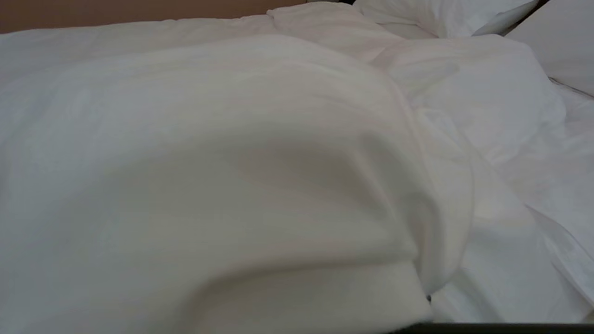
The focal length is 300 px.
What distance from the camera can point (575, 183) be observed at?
455mm

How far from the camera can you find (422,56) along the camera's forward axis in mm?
666

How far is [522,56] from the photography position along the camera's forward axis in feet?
2.105

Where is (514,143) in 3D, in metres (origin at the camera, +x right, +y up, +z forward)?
(0.367, 0.043, 0.503)

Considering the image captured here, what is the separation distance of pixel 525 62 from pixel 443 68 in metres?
0.176

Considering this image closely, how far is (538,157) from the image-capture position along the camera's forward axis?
0.489m

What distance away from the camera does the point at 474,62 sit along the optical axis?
0.628 meters

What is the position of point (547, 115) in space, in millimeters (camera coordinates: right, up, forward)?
(463, 98, 551)

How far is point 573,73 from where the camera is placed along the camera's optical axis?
0.677m

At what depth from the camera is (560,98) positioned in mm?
587

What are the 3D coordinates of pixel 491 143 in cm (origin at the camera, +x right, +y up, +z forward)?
(33.2, 4.4, 51.2)

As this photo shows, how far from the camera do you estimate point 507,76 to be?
0.605 metres

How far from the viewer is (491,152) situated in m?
0.497
